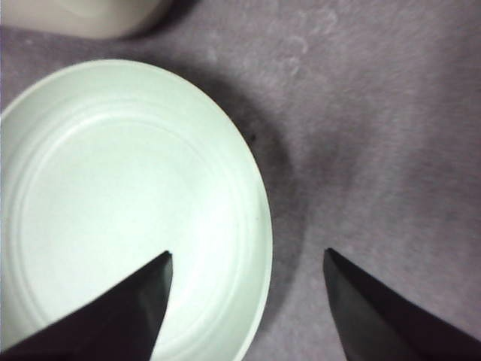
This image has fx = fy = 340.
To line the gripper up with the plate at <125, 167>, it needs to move eight centimetres to the left.
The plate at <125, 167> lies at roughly twenty-one centimetres from the camera.
